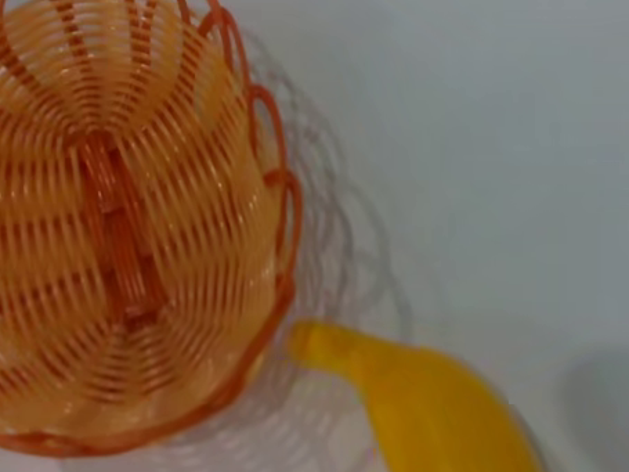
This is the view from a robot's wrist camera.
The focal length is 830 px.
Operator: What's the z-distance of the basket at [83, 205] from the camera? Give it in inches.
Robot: 11.4 in.
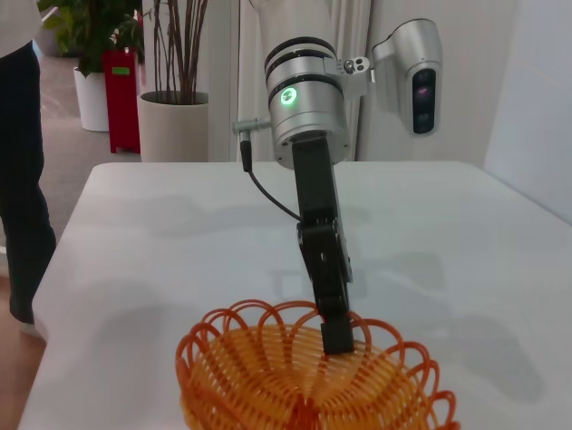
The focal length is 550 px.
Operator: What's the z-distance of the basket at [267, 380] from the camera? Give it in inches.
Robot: 13.3 in.
